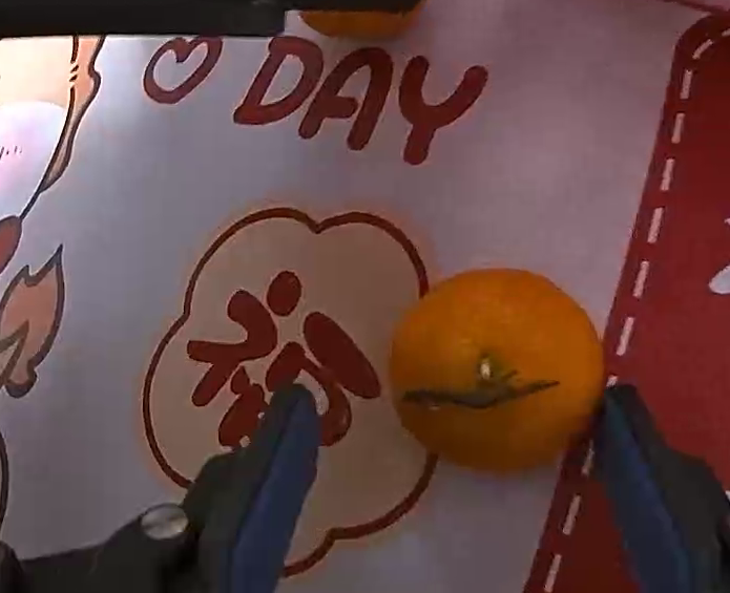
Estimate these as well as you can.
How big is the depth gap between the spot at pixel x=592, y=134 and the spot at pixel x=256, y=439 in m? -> 0.038 m
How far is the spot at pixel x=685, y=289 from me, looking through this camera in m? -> 0.128 m
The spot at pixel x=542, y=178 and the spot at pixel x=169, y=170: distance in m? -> 0.109 m
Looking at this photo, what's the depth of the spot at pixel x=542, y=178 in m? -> 0.146 m
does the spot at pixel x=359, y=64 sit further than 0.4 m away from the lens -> No
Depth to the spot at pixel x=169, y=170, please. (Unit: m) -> 0.185 m
